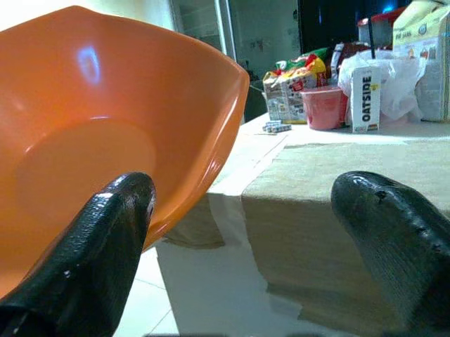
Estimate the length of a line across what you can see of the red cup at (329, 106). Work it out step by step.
Real size: about 8.4 cm
Edge pixels: (305, 111), (346, 104)
Size in the image = sqrt((346 - 305)^2 + (111 - 104)^2) = 42 px
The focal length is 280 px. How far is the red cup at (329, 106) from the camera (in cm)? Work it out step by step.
Distance from the camera = focal length * real size / size in the image = 280 * 8.4 / 42 = 56.0 cm
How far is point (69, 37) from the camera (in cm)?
20.7
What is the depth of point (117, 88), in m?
0.207
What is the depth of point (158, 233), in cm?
11.4
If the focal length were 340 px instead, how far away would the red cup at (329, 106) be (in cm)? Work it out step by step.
Distance from the camera = focal length * real size / size in the image = 340 * 8.4 / 42 = 68.0 cm
